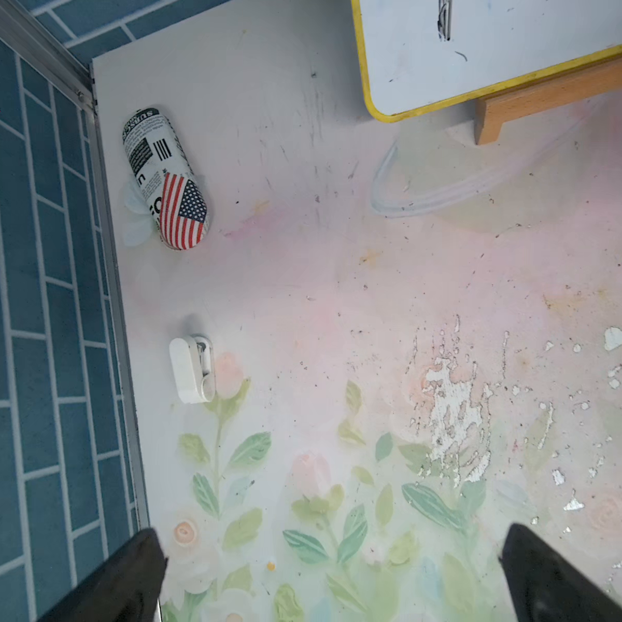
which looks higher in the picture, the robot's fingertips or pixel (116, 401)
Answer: Pixel (116, 401).
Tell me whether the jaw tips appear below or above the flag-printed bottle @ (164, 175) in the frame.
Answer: Below.
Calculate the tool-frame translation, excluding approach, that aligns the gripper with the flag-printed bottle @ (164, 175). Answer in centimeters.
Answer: 17.6 centimeters to the left, then 6.0 centimeters up.
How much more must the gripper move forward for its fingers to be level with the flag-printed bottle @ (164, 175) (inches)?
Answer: 13.3 inches.
